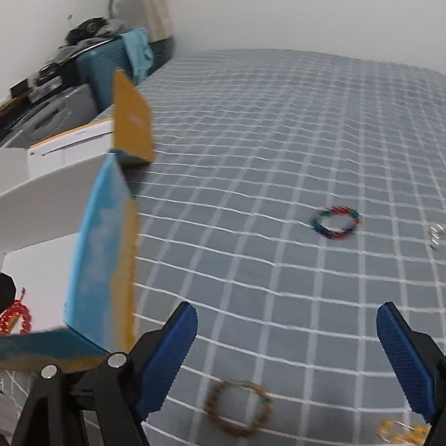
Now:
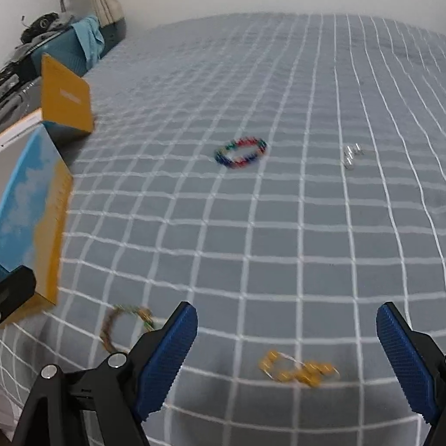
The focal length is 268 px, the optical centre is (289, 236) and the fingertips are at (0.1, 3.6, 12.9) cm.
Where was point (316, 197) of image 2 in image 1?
[414, 280]
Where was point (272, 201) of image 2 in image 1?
[377, 281]
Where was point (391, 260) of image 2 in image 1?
out of view
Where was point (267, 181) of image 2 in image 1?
[369, 258]
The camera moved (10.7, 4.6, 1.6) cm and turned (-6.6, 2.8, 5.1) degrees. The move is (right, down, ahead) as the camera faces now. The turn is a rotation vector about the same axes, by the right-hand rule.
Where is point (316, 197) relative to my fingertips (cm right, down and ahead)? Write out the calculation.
Same point in image 1: (414, 280)
Lens distortion: too large to triangulate
Estimated depth ≈ 28.7 cm
Right of the camera = (x - centre x) · depth / focal length = (316 - 289) · 28.7 / 268 = 2.9 cm
Down from the camera = (y - centre y) · depth / focal length = (197 - 236) · 28.7 / 268 = -4.2 cm
From the fingertips = (right, down, depth) - fingertips = (2.9, -4.2, 28.7) - (0.1, 3.6, 12.9) = (2.8, -7.8, 15.8) cm
Would closing now pinch that exact spot? no
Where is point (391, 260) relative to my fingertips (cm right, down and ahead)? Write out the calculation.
Same point in image 1: out of view, so can't triangulate
Estimated depth ≈ 24.2 cm
Right of the camera ≈ 9.7 cm
Down from the camera ≈ 2.3 cm
From the fingertips = (right, down, depth) - fingertips = (9.7, 2.3, 24.2) - (0.1, 3.6, 12.9) = (9.6, -1.3, 11.3) cm
Would closing now pinch that exact spot? no
